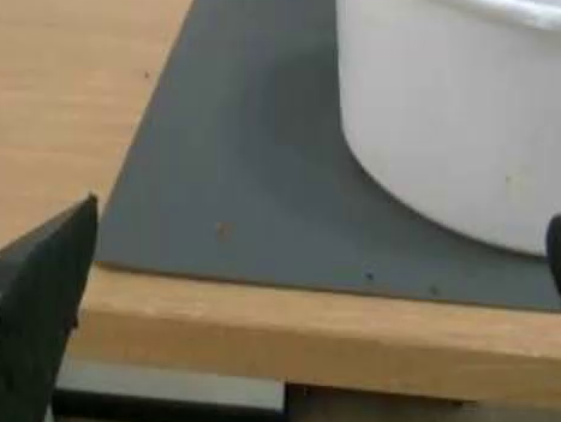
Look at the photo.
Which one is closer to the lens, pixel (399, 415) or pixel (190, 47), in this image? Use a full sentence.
Of pixel (399, 415) and pixel (190, 47), nearest the camera position is pixel (190, 47).

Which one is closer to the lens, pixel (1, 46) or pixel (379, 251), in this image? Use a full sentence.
Of pixel (1, 46) and pixel (379, 251), nearest the camera position is pixel (379, 251).

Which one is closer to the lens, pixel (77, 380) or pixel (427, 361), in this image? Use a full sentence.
Of pixel (77, 380) and pixel (427, 361), nearest the camera position is pixel (427, 361).

